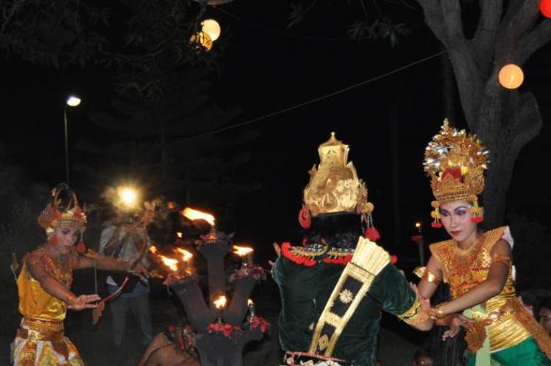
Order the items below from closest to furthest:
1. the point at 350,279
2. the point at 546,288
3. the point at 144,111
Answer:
the point at 350,279, the point at 546,288, the point at 144,111

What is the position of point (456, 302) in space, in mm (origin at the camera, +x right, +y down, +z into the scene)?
(1080, 720, 5919)

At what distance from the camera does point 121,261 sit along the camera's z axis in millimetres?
7864

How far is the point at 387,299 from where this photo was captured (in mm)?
5160

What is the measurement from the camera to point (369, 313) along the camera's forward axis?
16.9 feet

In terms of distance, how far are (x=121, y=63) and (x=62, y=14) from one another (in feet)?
3.63

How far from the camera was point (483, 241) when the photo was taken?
256 inches

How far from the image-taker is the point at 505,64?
11.3 meters

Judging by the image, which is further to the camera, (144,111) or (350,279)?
(144,111)

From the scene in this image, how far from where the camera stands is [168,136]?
27.6m

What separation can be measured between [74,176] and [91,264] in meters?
21.5

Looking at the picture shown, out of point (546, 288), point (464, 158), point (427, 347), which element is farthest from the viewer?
point (546, 288)

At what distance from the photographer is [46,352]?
294 inches

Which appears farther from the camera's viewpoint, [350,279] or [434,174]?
[434,174]

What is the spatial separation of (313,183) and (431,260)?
62.6 inches

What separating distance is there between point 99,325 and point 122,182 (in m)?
9.91

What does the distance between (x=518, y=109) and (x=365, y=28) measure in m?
2.03

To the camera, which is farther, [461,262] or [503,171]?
[503,171]

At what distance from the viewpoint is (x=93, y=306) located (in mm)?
7471

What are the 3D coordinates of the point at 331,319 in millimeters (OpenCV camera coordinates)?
(292, 712, 5098)

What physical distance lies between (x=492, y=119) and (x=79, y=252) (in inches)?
216

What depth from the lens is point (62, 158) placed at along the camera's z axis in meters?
28.6

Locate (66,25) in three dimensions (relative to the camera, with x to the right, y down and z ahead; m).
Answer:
(-2.70, -2.04, 12.61)
